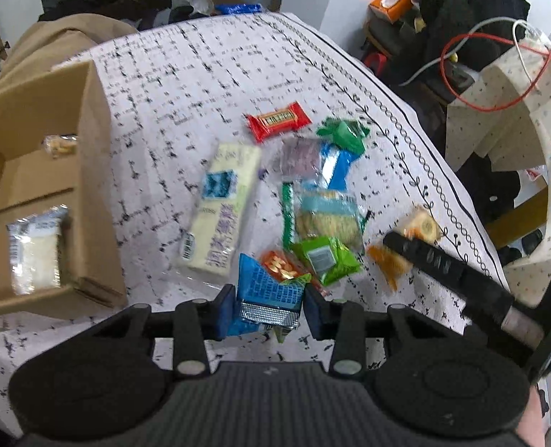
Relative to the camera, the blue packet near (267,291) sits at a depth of 13.4 cm.
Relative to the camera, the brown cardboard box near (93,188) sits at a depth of 14.6 cm.
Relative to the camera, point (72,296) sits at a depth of 10.7 cm.
